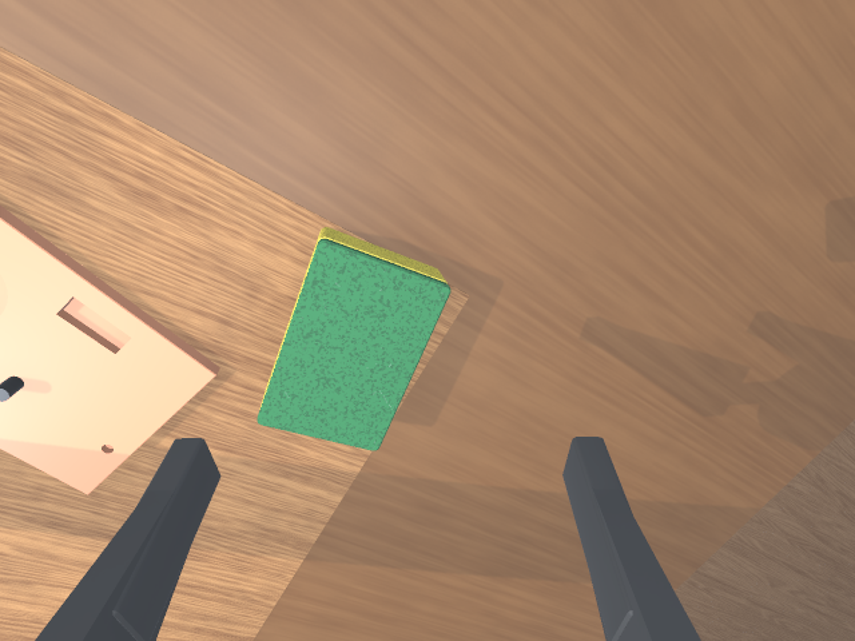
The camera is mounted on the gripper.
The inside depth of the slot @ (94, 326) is 0.6 cm.
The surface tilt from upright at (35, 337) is 90 degrees.
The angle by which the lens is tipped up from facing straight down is 25 degrees.
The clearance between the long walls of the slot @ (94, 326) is 1.3 cm.
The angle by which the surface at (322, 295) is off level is 0 degrees.
